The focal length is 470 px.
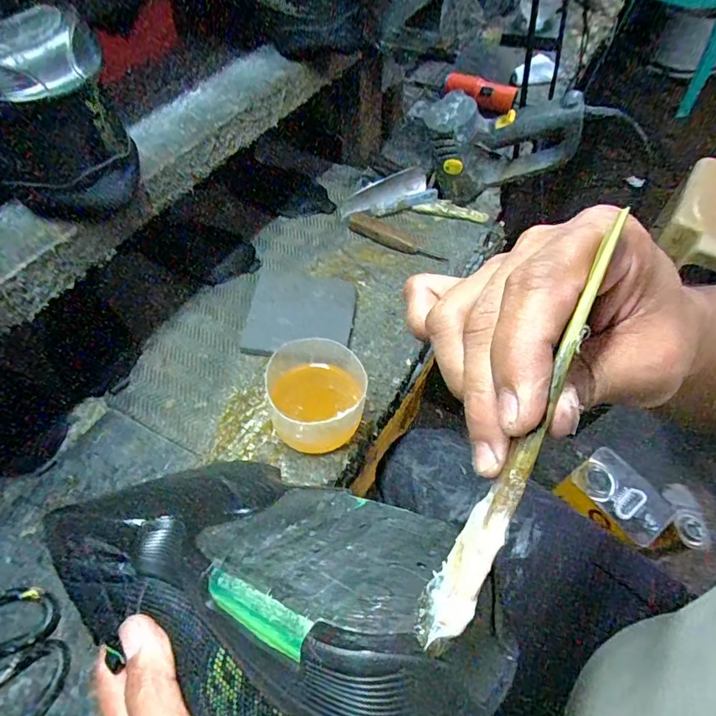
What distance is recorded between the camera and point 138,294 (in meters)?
0.545

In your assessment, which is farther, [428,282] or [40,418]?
[40,418]

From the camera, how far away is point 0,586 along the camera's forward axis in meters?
0.406

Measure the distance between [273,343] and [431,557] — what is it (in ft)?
1.250

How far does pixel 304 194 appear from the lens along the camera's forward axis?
0.699 metres

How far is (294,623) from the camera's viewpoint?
0.150 meters

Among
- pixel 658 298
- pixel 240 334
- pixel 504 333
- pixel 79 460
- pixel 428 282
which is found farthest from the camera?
pixel 240 334

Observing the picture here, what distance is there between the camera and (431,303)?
202 mm

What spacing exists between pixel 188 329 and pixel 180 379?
70 mm

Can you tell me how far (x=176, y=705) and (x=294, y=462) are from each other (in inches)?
10.40

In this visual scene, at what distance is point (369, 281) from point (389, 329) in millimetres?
83

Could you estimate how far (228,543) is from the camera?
0.200m

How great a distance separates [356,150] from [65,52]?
0.496 metres

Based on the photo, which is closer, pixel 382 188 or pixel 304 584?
pixel 304 584

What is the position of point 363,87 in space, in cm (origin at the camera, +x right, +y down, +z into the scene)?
(0.7, -37.9, 65.3)

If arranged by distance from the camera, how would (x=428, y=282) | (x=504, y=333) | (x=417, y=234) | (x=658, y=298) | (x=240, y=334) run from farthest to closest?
(x=417, y=234) → (x=240, y=334) → (x=428, y=282) → (x=658, y=298) → (x=504, y=333)

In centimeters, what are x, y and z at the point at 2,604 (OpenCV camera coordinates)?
(-30.1, 20.8, 39.8)

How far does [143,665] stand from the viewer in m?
0.202

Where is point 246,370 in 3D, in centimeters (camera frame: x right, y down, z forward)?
(-12.2, 1.3, 51.3)

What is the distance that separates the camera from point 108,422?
1.610ft

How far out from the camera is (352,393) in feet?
1.504

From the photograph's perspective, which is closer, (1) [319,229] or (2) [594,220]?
(2) [594,220]

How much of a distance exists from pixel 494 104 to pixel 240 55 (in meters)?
0.491
